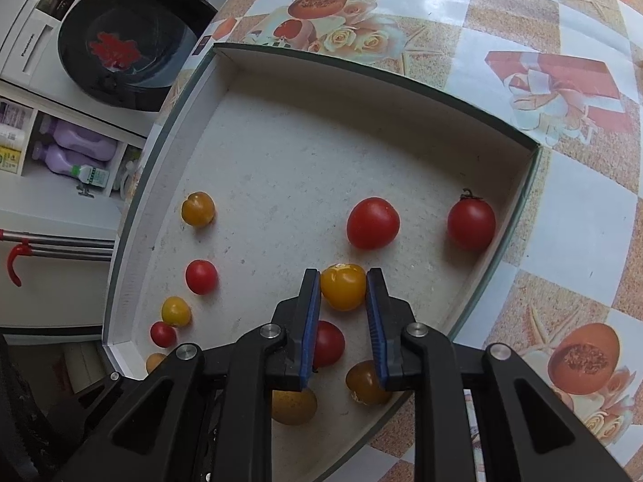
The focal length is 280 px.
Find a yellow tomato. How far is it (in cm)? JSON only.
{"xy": [344, 286], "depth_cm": 11.3}
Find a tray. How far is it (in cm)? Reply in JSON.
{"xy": [330, 81], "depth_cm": 13.7}
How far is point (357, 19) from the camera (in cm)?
16.1
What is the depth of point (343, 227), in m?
0.138
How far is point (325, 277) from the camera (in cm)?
11.9
